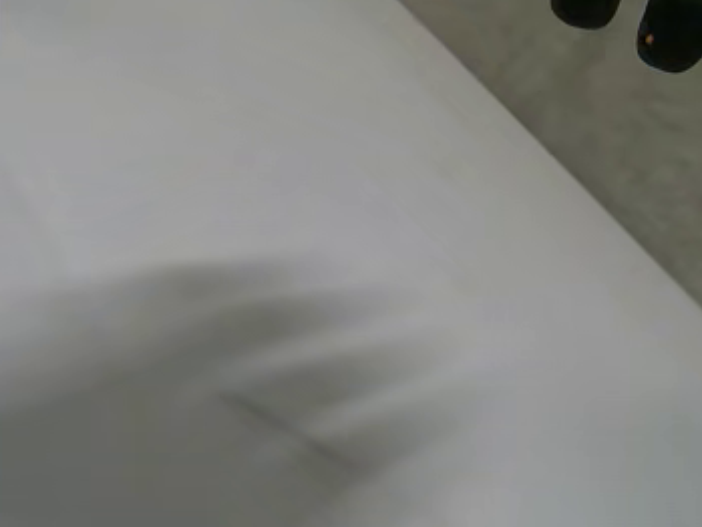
camera to the surface at x=439, y=178 distance pls
(Unit: centimetres) Round it. Its depth is about 44cm.
How far does the camera sit from the surface at x=176, y=272? (Unit: centimetres) Round it. The depth is 24cm.
Depth to the surface at x=550, y=361, please. (Unit: centimetres) Round it. It's roughly 36cm from the lens.
